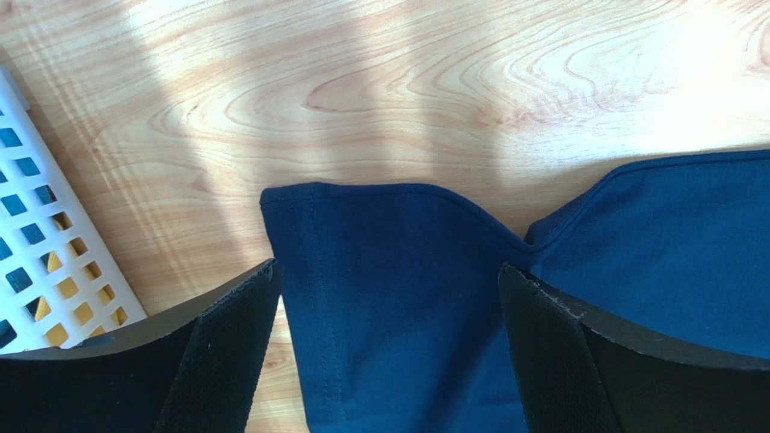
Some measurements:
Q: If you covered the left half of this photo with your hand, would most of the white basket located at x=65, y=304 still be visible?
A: no
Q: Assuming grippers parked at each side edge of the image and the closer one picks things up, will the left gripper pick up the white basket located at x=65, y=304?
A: yes
